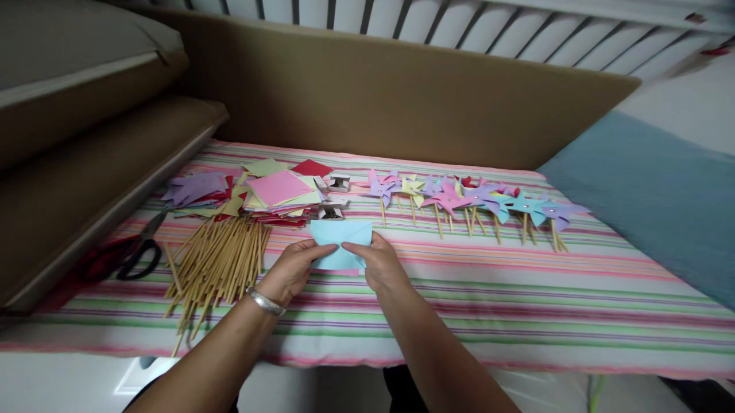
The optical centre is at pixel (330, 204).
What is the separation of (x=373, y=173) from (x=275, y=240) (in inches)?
14.28

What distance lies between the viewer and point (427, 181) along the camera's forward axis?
470mm

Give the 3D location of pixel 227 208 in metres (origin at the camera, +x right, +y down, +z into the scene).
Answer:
(-0.225, 0.011, 0.392)

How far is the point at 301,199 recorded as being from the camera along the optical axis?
1.151 feet

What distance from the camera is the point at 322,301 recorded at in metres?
0.290

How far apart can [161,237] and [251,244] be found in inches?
6.76

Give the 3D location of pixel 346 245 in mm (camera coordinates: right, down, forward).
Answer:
(25, 83, 275)

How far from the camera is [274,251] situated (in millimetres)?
338

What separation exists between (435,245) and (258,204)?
382 mm

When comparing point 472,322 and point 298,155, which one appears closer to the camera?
point 472,322

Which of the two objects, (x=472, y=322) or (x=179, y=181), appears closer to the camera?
(x=472, y=322)

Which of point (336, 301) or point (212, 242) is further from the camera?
point (212, 242)

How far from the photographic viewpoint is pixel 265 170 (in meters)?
0.504

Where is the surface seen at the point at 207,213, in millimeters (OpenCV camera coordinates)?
(-260, 24, 381)

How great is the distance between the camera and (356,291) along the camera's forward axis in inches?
12.10

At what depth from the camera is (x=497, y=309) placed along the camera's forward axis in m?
0.298

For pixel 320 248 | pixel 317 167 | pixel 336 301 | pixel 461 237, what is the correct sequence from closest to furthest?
1. pixel 320 248
2. pixel 336 301
3. pixel 461 237
4. pixel 317 167

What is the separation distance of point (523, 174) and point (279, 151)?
2.969 ft

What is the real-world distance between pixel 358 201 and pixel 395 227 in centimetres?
12.4

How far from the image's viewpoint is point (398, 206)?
1.517 ft

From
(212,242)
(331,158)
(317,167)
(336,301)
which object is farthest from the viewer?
(331,158)

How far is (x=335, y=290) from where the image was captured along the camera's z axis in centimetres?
30.5

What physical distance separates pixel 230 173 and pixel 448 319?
60.2cm
